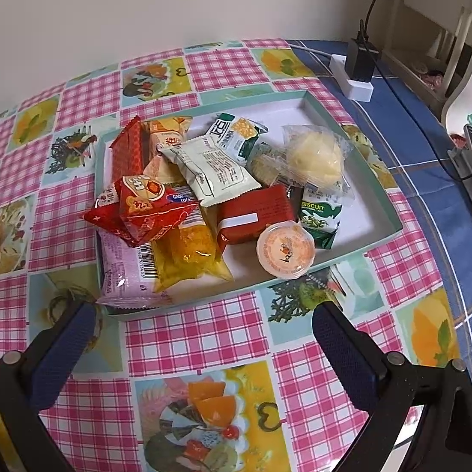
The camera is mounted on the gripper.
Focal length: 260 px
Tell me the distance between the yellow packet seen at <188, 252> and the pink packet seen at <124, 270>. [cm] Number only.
5.5

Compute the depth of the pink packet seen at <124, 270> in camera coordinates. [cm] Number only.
20.6

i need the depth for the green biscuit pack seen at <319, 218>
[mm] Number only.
224

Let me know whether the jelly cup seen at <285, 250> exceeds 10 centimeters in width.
no

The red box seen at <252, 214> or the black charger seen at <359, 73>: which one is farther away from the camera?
black charger

